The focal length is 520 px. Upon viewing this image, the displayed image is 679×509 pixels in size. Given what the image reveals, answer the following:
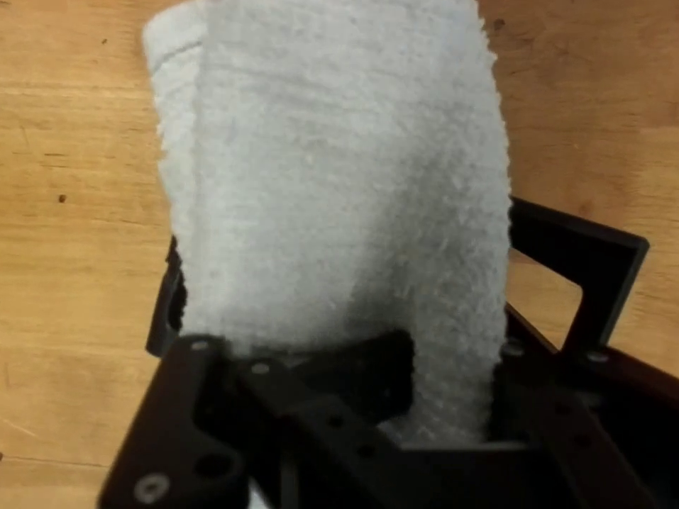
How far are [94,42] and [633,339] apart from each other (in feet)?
1.10

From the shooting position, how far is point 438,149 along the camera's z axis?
13.6 centimetres

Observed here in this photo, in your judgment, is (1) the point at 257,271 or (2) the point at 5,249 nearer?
(1) the point at 257,271

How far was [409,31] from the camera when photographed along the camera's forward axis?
5.35 inches

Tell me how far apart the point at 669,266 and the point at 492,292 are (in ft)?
0.69

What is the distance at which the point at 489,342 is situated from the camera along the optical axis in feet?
0.43

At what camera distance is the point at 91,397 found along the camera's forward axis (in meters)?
0.31

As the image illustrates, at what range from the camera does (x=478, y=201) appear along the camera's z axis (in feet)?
0.44

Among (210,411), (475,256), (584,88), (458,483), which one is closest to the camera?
(458,483)

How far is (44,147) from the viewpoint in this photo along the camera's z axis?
0.28 m

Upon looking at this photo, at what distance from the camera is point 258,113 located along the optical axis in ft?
0.44

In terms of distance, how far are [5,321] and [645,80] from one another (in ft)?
1.24

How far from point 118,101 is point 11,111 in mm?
60

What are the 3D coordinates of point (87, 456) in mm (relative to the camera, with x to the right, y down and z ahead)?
(-157, 126, 317)

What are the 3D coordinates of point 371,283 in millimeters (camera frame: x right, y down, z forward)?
(9, 8, 141)

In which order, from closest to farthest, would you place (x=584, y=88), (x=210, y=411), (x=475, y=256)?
(x=210, y=411) < (x=475, y=256) < (x=584, y=88)

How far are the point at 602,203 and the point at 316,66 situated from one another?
0.689 ft

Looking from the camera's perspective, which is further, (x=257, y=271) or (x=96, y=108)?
(x=96, y=108)

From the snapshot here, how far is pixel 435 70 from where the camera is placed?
0.14 metres

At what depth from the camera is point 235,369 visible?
0.403 ft

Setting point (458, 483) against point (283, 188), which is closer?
point (458, 483)

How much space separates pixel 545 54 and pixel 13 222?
0.30m

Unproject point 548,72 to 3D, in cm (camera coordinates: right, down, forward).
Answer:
(10.6, -9.3, 27.1)
